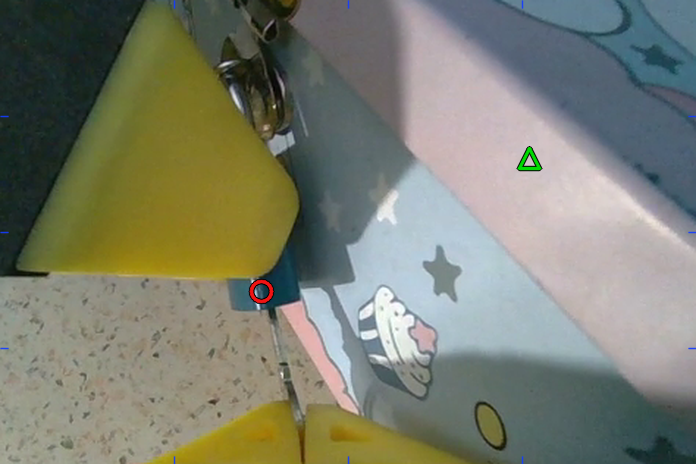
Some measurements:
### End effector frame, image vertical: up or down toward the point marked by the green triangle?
up

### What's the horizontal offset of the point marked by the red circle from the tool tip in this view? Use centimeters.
0.7 left

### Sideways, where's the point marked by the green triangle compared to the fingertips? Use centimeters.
2.1 right

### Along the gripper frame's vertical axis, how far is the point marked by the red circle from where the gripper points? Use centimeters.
2.0 up

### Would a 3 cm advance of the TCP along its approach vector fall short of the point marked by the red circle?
No.

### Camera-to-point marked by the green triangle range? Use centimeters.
5.4

